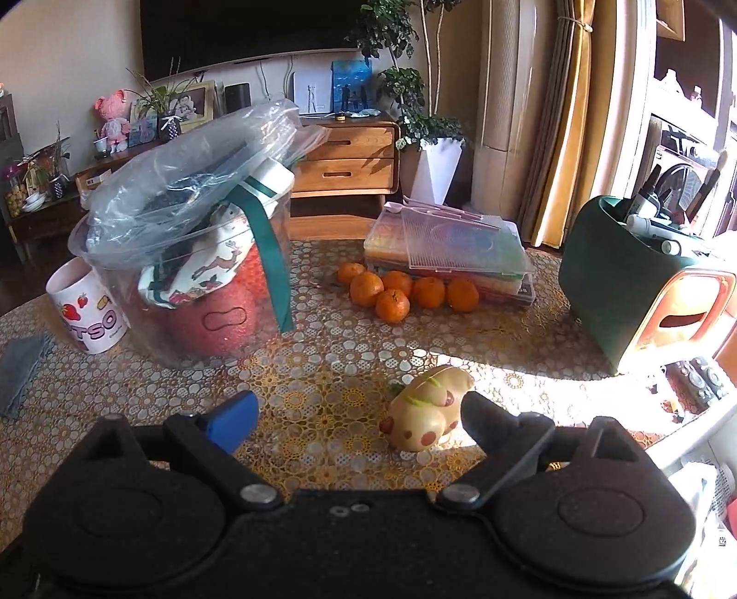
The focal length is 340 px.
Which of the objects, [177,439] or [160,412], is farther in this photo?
[160,412]

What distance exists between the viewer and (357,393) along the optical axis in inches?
11.21

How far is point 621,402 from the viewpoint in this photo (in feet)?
0.850

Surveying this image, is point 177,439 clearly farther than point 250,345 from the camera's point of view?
No

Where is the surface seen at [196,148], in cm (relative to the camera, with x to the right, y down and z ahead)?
(-13.7, -13.9, 23.9)

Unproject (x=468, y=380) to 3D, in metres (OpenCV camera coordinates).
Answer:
(0.078, 0.048, 0.237)

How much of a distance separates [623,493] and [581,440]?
23 millimetres

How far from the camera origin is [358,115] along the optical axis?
1365 mm

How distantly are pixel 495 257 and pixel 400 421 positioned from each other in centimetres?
23.4

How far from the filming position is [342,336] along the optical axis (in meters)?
0.338

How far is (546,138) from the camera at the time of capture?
1134 millimetres

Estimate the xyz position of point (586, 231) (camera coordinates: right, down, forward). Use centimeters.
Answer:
(22.6, -8.3, 28.4)

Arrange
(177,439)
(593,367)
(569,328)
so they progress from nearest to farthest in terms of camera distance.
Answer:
(177,439), (593,367), (569,328)

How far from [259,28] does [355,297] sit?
5.233 feet

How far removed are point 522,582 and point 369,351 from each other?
0.287 meters

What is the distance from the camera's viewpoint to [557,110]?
1.020 meters

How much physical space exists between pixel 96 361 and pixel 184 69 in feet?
5.449

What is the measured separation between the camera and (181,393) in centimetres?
28.0

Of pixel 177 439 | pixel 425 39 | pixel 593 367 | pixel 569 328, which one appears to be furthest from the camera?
pixel 425 39

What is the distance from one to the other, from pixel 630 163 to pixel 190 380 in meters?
1.642

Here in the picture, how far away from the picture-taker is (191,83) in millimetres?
1307

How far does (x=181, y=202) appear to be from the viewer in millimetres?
245

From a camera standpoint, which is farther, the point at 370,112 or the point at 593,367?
the point at 370,112
